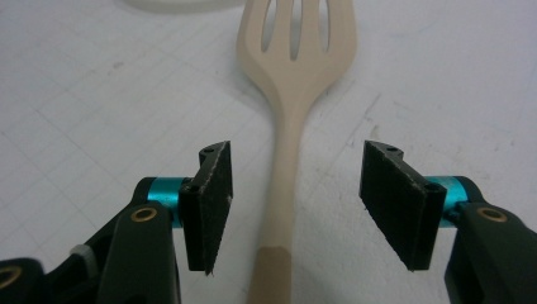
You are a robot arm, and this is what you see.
estimated depth of the wooden spatula at (288, 108): 16.5 cm
viewer distance to point (350, 97): 18.0 cm
depth reading for point (227, 66): 20.6 cm
point (227, 66) / the wooden spatula at (288, 108) distance: 7.0 cm
deeper object, point (365, 214) vs point (461, 44): Point (461, 44)
shallower of point (81, 194) and point (242, 250): Point (242, 250)
viewer distance to point (87, 144): 17.5 cm
